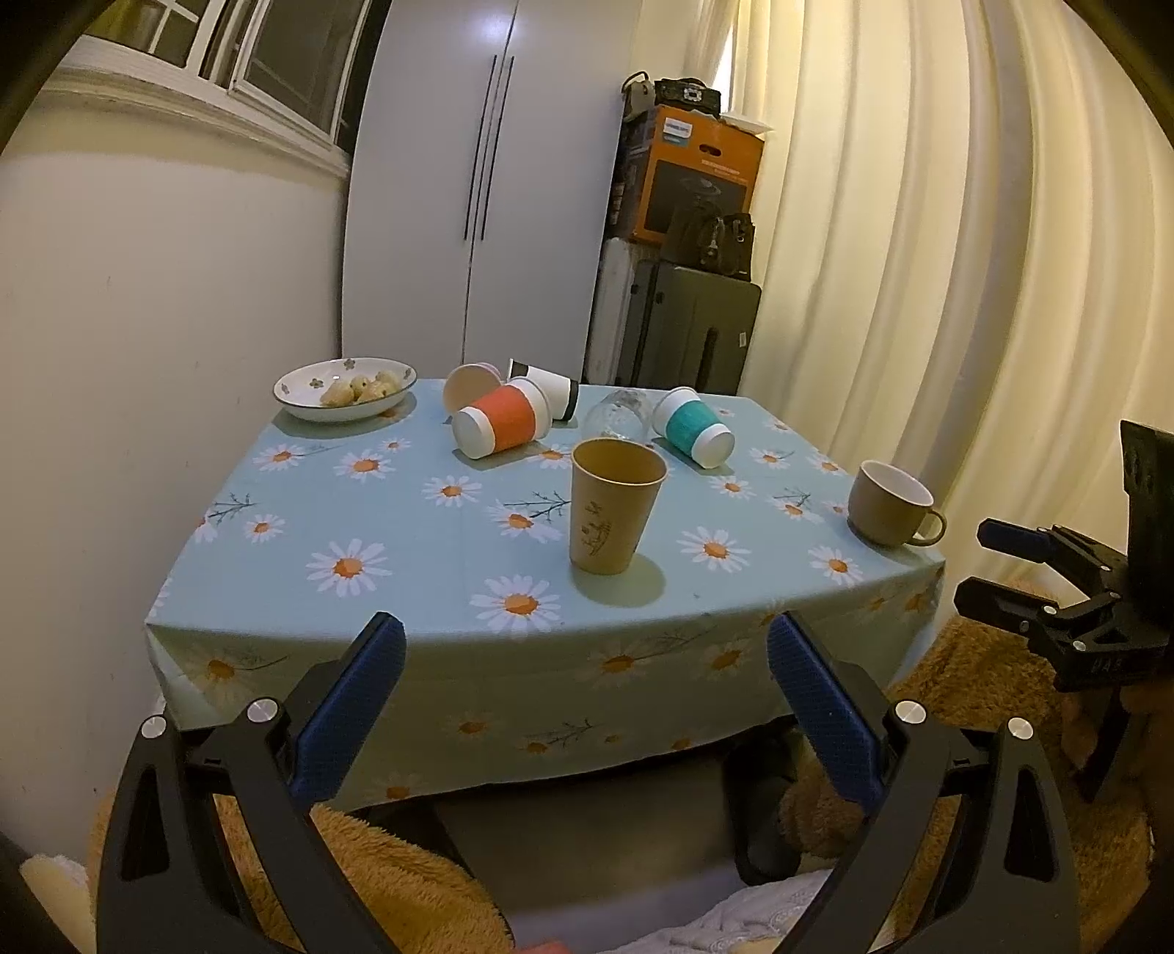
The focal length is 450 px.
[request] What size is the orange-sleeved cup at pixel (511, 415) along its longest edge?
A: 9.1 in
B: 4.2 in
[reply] B: 4.2 in
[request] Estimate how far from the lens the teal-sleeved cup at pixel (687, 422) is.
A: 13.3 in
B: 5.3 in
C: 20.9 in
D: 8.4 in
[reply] C: 20.9 in
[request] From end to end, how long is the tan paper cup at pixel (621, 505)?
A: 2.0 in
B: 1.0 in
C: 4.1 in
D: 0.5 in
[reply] C: 4.1 in
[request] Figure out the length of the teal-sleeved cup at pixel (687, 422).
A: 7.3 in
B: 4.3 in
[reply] B: 4.3 in
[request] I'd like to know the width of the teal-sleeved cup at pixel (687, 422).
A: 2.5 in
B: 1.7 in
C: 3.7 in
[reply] A: 2.5 in
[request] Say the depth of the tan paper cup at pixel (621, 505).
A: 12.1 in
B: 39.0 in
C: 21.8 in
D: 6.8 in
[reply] A: 12.1 in
